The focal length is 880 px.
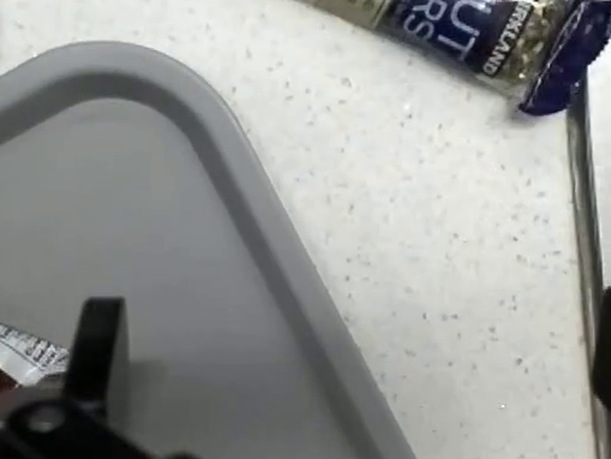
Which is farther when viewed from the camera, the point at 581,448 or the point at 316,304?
the point at 581,448

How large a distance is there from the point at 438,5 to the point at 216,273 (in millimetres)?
126

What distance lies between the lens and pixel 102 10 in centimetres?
32.1

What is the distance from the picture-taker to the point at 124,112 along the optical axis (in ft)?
1.066

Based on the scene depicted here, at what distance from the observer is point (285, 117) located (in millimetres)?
329

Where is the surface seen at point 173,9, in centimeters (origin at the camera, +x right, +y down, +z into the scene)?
(-4.9, -8.2, 32.2)

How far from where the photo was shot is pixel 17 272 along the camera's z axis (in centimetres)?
33.4

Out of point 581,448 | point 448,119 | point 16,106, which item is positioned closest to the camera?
point 16,106

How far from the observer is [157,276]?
33.5 centimetres

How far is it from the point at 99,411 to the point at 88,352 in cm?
1.8

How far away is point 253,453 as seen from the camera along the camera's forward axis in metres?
0.347

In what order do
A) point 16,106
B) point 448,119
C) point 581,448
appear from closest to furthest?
point 16,106 → point 448,119 → point 581,448

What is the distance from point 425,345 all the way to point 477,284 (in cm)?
3.0

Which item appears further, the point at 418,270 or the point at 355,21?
the point at 418,270

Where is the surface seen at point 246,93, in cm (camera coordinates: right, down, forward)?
(-2.2, -5.1, 32.7)

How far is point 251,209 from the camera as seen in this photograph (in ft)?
1.040

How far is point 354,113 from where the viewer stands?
330 mm

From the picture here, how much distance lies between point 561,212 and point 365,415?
0.104m

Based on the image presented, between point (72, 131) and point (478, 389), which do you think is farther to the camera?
point (478, 389)

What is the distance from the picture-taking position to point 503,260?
1.115 feet

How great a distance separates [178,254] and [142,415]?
0.220 ft

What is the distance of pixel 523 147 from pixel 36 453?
262mm

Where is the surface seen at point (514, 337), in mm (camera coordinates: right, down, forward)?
(78, 41, 345)
